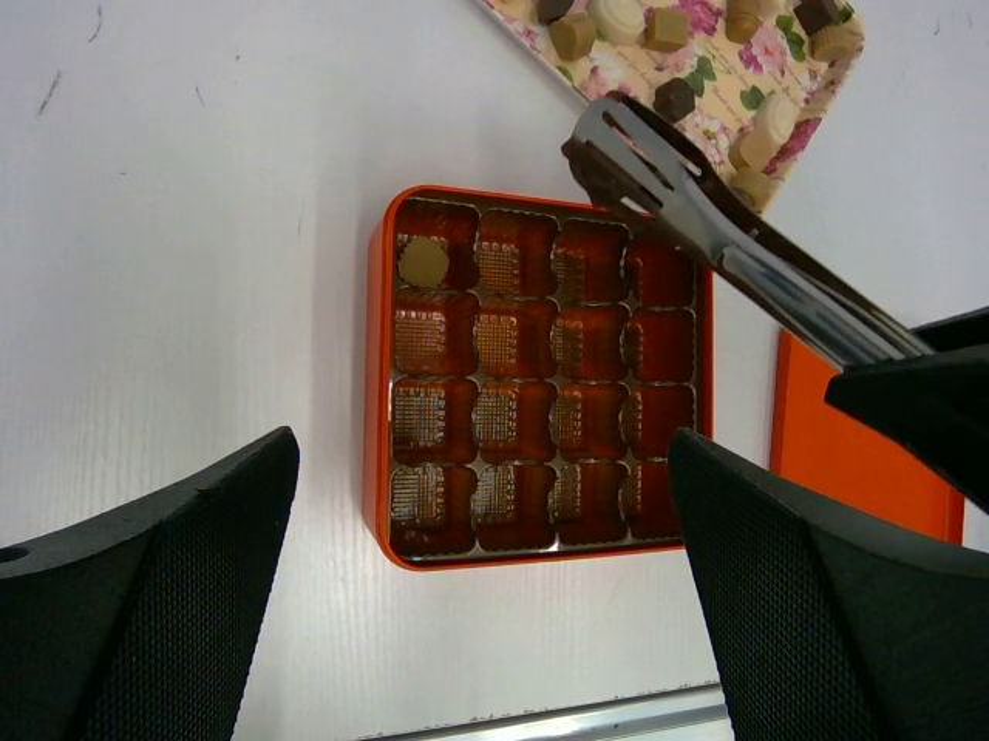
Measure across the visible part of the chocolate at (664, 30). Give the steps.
Real size ≈ 2.7 cm
Opposite edges: (645, 28), (688, 34)
Size in pixels = √((688 - 645)² + (34 - 28)²) = 43 px
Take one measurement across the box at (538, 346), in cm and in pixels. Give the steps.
Real size ≈ 18.0 cm
Opposite edges: (536, 561), (541, 199)
Size in pixels = √((541 - 536)² + (561 - 199)²) = 362 px
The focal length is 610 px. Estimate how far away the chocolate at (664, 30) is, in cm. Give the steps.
Depth = focal length × real size / size in pixels = 610 × 2.7 / 43 = 38.3 cm
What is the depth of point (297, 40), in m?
0.32
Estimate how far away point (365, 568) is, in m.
0.32
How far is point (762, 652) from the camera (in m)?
0.10
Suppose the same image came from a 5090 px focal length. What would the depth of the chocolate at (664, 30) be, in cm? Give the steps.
Depth = focal length × real size / size in pixels = 5090 × 2.7 / 43 = 319.6 cm
